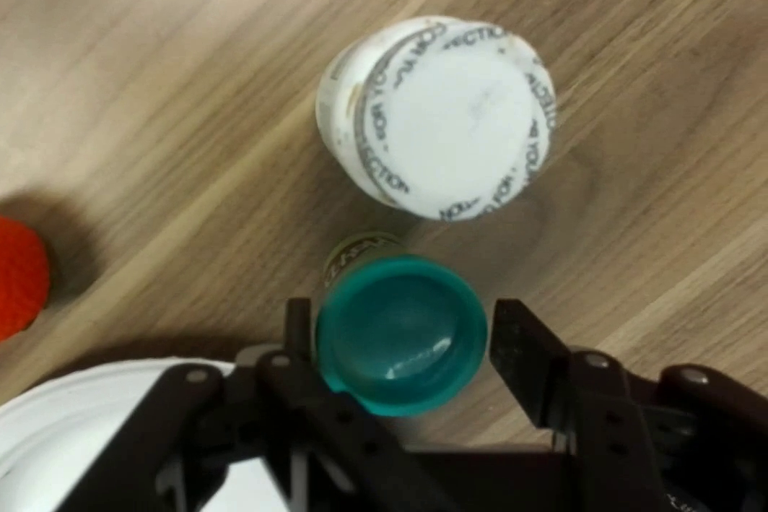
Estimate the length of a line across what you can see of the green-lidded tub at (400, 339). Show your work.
True span: about 5.1 cm
Edges: (328, 289), (471, 379)
Apparent span = sqrt((471 - 328)^2 + (379 - 289)^2) = 169 px
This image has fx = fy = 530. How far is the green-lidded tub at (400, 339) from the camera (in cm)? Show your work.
Depth = focal length * true span / apparent span = 530 * 5.1 / 169 = 16.0 cm
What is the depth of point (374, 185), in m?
0.120
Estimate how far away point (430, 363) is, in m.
0.162
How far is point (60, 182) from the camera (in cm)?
18.7
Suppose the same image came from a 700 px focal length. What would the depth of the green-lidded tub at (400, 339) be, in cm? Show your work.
Depth = focal length * true span / apparent span = 700 * 5.1 / 169 = 21.1 cm
